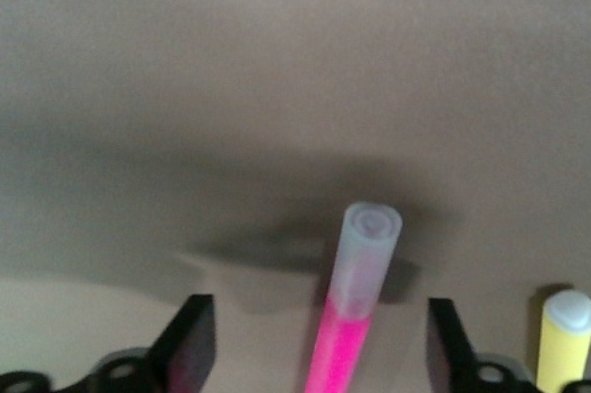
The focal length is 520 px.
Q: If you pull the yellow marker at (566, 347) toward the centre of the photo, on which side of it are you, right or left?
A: Left
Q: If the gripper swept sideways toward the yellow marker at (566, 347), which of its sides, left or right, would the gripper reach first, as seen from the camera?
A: Left
